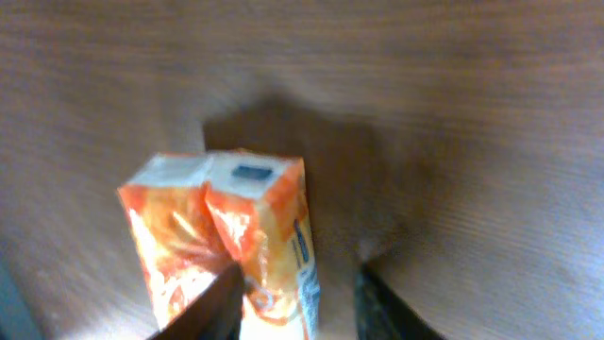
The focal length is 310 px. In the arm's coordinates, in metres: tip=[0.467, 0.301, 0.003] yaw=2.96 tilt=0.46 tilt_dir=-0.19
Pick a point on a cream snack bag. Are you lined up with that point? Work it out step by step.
Cream snack bag: pixel (242, 197)
Going straight down, the gripper lands at: (298, 281)
Error right in the picture: about -0.007 m
Error up in the picture: about 0.035 m
Picture right, in the arm's axes = (cos(yaw), sin(yaw)) = (cos(2.96), sin(2.96)) = (-0.984, 0.181)
Picture up, in the arm's axes = (-sin(yaw), cos(yaw)) = (-0.181, -0.984)
Move = error right * picture right + error up * picture up = -0.007 * (-0.984, 0.181) + 0.035 * (-0.181, -0.984) = (0.001, -0.036) m
New position = tip + move = (0.467, 0.301) + (0.001, -0.036) = (0.468, 0.265) m
Distance to move = sqrt(0.001^2 + (-0.036)^2) = 0.036 m
Lined up (within 0.02 m)? 0.036 >= 0.02, so no
